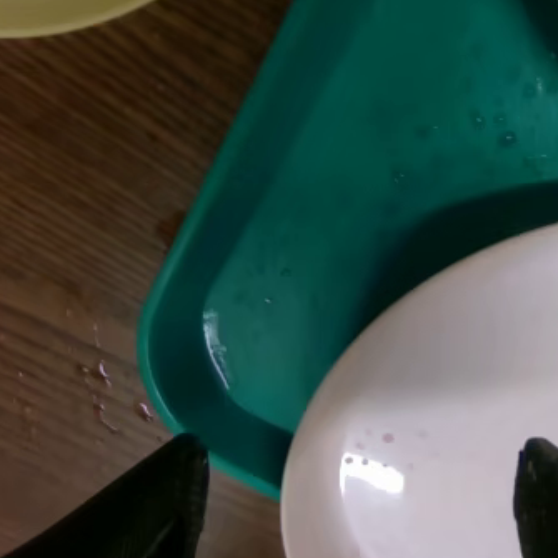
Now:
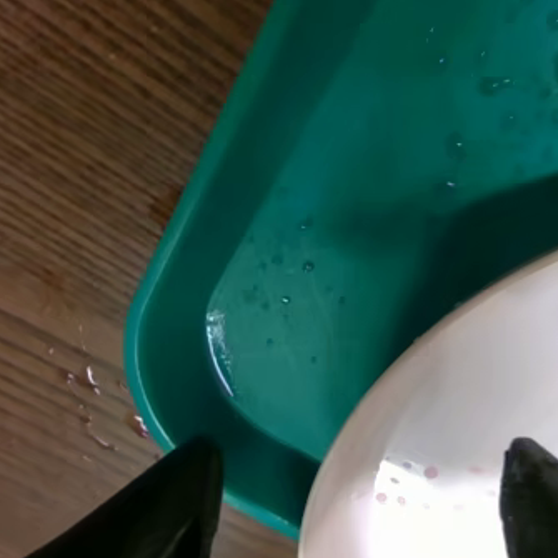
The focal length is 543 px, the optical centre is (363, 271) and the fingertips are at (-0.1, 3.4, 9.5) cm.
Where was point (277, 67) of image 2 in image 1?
[258, 120]
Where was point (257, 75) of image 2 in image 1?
[247, 121]
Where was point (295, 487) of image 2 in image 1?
[275, 455]
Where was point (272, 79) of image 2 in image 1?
[254, 128]
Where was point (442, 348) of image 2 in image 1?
[390, 330]
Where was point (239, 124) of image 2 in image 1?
[232, 158]
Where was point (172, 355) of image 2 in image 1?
[175, 349]
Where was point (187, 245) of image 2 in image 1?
[188, 258]
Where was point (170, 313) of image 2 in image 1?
[174, 314]
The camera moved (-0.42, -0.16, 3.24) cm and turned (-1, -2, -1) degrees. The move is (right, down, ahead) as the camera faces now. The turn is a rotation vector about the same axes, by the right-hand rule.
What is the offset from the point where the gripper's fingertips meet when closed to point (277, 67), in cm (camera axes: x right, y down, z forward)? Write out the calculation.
Same point in image 1: (258, 120)
Lens distortion: small
Without the rotation = (258, 120) rotated by (1, 2, 1) degrees = (280, 109)
Shift in y = 109 − 67 = 42 px
Pixels from centre = 109 − 271 = -162 px
Depth = (focal length × move down − pixels from centre × move ahead) ÷ shift = (543 × (-0.16) − (-162) × 3.24) ÷ 42 = (-86.88 − (-524.88)) ÷ 42 = 438 ÷ 42 = 10.4 cm
Right of the camera = (x − centre x) × depth ÷ focal length = (277 − 363) × 10.4 ÷ 543 = -1.6 cm
Down from the camera = (y − centre y) × depth ÷ focal length = (67 − 271) × 10.4 ÷ 543 = -3.9 cm
From the fingertips = (right, down, depth) − fingertips = (-1.6, -3.9, 10.4) − (-0.1, 3.4, 9.5) = (-1.5, -7.3, 0.9) cm
Would closing now pinch that exact spot? no
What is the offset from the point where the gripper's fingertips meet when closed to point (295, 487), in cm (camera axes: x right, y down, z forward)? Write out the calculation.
Same point in image 1: (275, 455)
Lens distortion: small
Without the rotation = (275, 455) rotated by (1, 2, 1) degrees = (292, 442)
Shift in y = 442 − 487 = -45 px
Pixels from centre = 442 − 271 = 171 px
Depth = (focal length × move down − pixels from centre × move ahead) ÷ shift = (543 × (-0.16) − 171 × 3.24) ÷ (-45) = (-86.88 − 554.04) ÷ (-45) = -640.92 ÷ (-45) = 14.2 cm
Right of the camera = (x − centre x) × depth ÷ focal length = (295 − 363) × 14.2 ÷ 543 = -1.8 cm
Down from the camera = (y − centre y) × depth ÷ focal length = (487 − 271) × 14.2 ÷ 543 = 5.6 cm
From the fingertips = (right, down, depth) − fingertips = (-1.8, 5.6, 14.2) − (-0.1, 3.4, 9.5) = (-1.7, 2.2, 4.7) cm
Would closing now pinch that exact spot? no
